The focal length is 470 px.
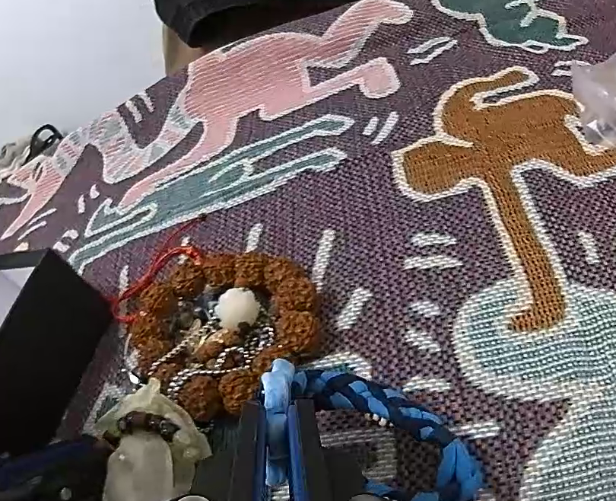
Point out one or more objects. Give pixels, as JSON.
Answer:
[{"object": "braided blue cord", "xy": [417, 442]}]

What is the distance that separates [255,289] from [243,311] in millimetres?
19

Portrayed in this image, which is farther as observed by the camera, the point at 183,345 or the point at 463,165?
the point at 463,165

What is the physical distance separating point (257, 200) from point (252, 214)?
0.035ft

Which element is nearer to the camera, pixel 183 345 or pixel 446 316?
pixel 446 316

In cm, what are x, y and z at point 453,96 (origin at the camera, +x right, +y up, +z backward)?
(9.3, 9.9, -27.8)

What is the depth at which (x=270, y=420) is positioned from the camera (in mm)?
121

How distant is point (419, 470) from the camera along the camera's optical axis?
0.145m

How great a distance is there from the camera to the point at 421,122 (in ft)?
0.891

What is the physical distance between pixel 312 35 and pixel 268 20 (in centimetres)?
21.8

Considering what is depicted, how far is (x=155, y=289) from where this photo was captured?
0.221 metres

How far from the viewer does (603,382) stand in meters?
0.139

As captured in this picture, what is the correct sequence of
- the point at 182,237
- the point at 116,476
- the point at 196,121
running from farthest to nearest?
the point at 196,121, the point at 182,237, the point at 116,476

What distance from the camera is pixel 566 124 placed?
0.740ft

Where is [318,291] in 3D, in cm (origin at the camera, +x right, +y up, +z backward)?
(0.5, -1.9, -21.7)

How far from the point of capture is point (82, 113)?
1699 millimetres

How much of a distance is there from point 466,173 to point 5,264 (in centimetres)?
29.5

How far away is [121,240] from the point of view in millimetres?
314
